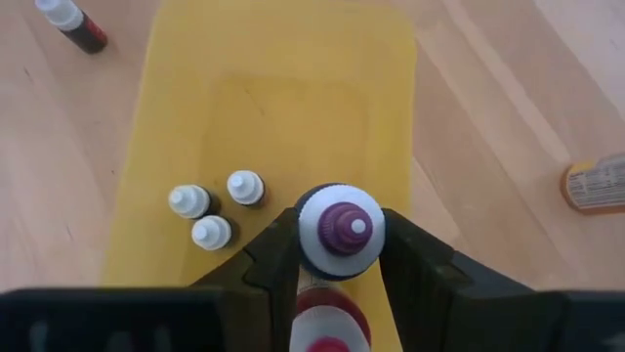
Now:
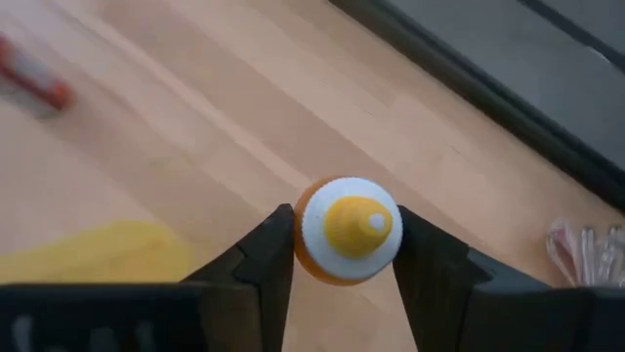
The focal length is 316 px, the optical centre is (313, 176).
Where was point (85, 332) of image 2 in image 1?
on the gripper
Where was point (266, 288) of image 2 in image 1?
on the gripper
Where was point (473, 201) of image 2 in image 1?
out of view
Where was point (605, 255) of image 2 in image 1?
out of view
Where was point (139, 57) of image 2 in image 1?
out of view
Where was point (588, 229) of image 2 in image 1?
out of view
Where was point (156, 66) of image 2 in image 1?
out of view
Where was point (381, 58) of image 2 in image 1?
out of view
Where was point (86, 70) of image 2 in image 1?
out of view
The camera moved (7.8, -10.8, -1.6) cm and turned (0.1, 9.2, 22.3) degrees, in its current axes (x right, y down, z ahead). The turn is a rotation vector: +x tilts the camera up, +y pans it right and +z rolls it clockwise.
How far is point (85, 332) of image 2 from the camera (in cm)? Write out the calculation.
Same point in image 1: it moves with the camera, so can't triangulate
Depth ≈ 3.7 cm
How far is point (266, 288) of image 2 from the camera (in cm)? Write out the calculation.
Same point in image 1: it moves with the camera, so can't triangulate
Depth ≈ 6.6 cm
